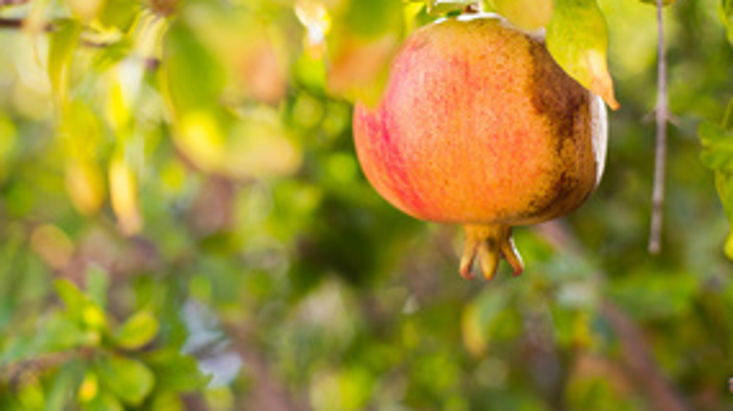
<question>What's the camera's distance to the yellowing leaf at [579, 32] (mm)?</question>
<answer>448 millimeters</answer>
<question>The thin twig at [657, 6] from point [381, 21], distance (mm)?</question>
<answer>135 millimeters</answer>
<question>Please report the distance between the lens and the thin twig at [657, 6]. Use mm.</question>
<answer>455 millimeters</answer>
